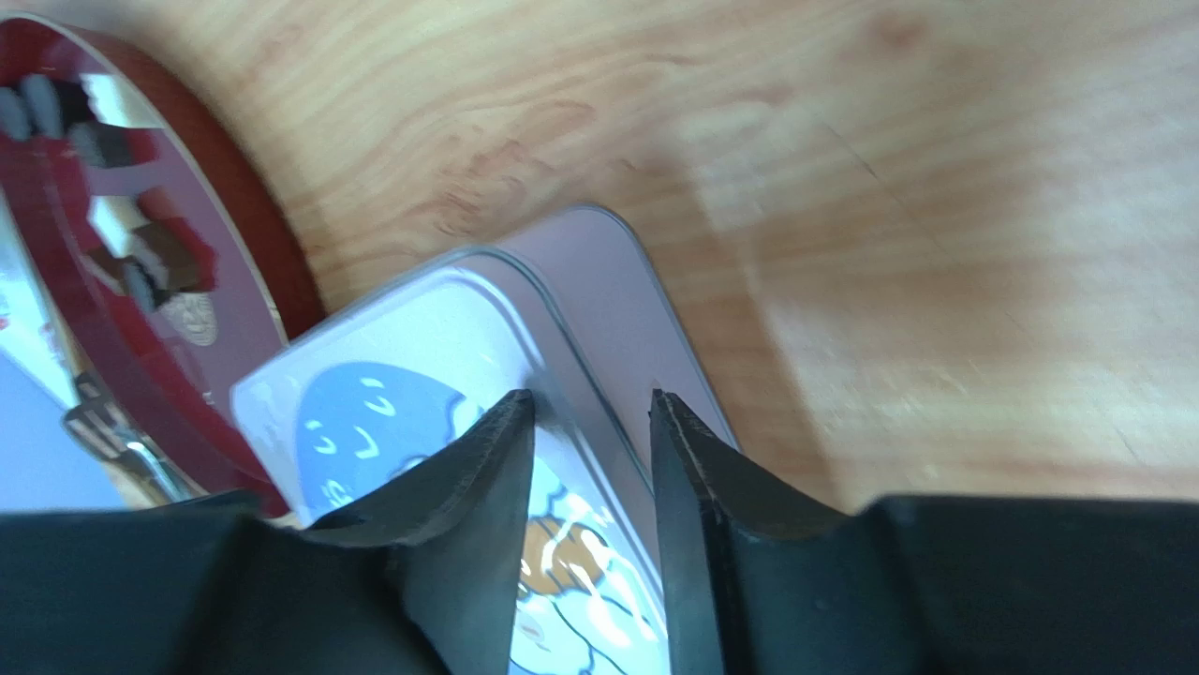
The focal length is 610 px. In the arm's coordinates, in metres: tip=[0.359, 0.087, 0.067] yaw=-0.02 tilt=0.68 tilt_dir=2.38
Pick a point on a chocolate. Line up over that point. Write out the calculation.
Chocolate: pixel (97, 139)
Where the gripper would land: (589, 404)
Offset right in the picture ≈ -0.314 m
Offset up in the picture ≈ 0.044 m
Picture right, in the arm's axes = (cos(yaw), sin(yaw)) = (cos(-0.02), sin(-0.02)) = (1.000, -0.020)
Picture up, in the arm's axes = (-sin(yaw), cos(yaw)) = (0.020, 1.000)
Move = offset right × picture right + offset up × picture up = -0.314 × (1.000, -0.020) + 0.044 × (0.020, 1.000) = (-0.313, 0.050) m
New position = tip + move = (0.359, 0.087) + (-0.313, 0.050) = (0.046, 0.137) m
Distance to move = √((-0.313)² + 0.050²) = 0.317 m
Lined up to begin with (within 0.02 m)? 0.317 ≥ 0.02, so no
